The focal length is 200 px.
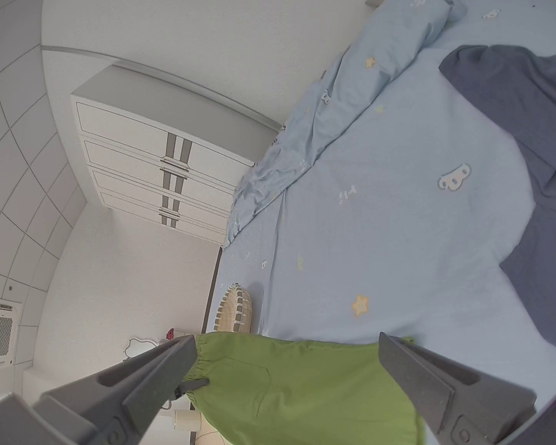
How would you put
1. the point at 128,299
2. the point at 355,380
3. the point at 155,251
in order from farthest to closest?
the point at 155,251
the point at 128,299
the point at 355,380

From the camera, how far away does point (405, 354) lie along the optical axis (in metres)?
0.06

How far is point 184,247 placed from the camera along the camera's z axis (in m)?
3.54

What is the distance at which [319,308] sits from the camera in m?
0.37

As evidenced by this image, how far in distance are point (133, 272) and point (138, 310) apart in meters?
0.65

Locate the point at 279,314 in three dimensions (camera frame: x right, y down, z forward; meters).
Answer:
(0.004, 0.238, 0.486)

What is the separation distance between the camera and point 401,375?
5.7 centimetres

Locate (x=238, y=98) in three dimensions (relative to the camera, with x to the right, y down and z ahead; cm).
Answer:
(-32.3, -101.4, 149.6)

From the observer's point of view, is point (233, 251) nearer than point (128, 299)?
Yes

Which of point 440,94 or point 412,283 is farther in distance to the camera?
point 440,94

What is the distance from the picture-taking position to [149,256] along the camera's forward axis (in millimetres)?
3203

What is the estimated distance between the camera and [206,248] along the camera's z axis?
12.231 ft

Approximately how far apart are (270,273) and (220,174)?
115.8 centimetres

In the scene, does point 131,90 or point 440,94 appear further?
point 131,90

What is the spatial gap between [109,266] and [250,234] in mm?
3436

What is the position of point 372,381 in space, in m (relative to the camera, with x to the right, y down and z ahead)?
(0.128, 0.212, 0.203)

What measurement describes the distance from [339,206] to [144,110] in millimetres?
1458

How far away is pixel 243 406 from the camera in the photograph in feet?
0.99

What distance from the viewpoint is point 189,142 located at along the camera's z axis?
1299 mm

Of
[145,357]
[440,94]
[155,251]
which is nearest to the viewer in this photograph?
[145,357]

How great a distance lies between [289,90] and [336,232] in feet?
4.71

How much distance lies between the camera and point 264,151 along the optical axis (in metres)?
1.52

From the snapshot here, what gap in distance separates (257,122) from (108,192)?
1807 millimetres
